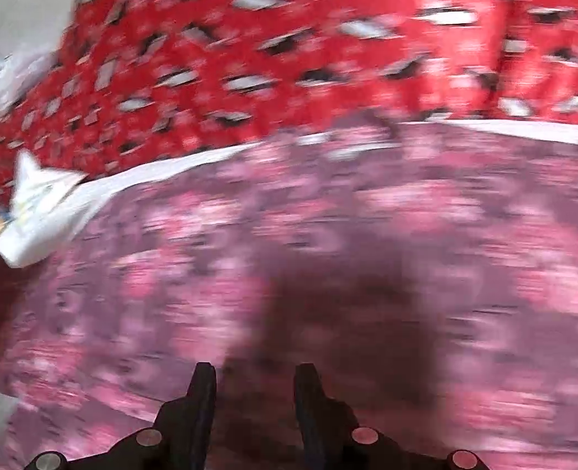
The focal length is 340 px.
Query: The spot at x=435, y=176 and the spot at x=0, y=41: how much farther off is the second one?
Result: The spot at x=0, y=41 is farther by 32.3cm.
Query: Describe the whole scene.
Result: A purple cloth with pink floral patterns fills most of the view, with a dark shadow falling across it. Behind it is a red fabric with black and white marks, and something white and crumpled sits at the left edge. Two black gripper fingers reach in from the bottom, and the picture is blurred by motion.
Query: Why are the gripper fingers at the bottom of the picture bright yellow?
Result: They aren't yellow; the gripper fingers are black.
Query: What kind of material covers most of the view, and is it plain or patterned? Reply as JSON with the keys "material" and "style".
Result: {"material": "fabric", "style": "patterned"}
